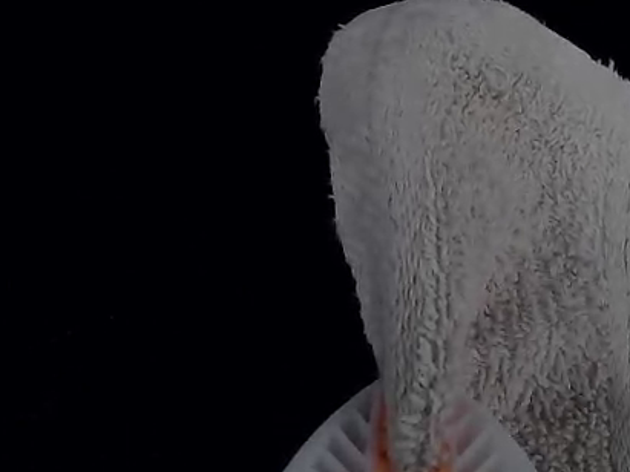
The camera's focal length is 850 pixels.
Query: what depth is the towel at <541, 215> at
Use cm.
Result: About 14.6 cm.
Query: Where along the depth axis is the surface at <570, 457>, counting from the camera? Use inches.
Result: Depth: 5.5 in.
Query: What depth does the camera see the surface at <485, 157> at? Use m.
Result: 0.144 m or so.
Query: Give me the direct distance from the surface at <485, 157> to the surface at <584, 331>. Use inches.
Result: Roughly 1.4 in.
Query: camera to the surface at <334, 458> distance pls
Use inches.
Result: 4.4 in or so.
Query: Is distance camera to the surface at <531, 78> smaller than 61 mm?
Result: nope
